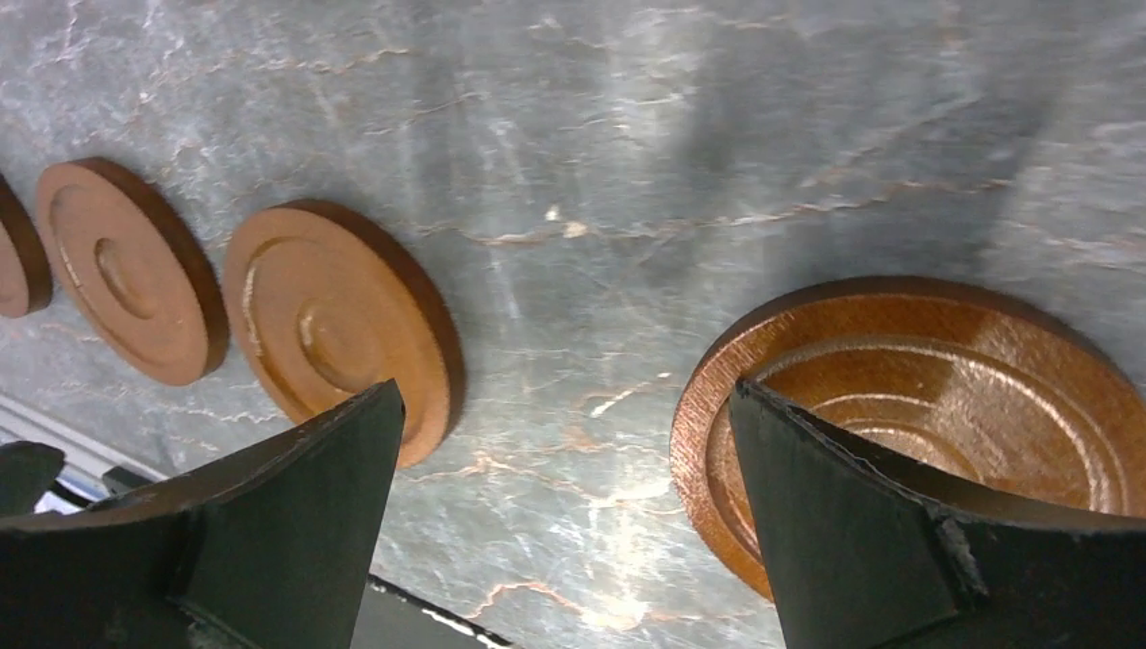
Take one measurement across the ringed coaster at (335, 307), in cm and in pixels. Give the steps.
True size ≈ 10.5 cm
Edge pixels: (247, 219), (440, 440)
Apparent size = √((440 − 247)² + (440 − 219)²) = 293 px
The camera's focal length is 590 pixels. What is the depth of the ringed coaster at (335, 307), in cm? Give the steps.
Distance from the camera = focal length × true size / apparent size = 590 × 10.5 / 293 = 21.1 cm
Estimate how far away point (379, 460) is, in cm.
13.1
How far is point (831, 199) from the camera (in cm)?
13.1
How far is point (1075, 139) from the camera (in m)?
0.11
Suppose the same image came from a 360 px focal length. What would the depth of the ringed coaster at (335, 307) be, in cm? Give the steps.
Distance from the camera = focal length × true size / apparent size = 360 × 10.5 / 293 = 12.9 cm
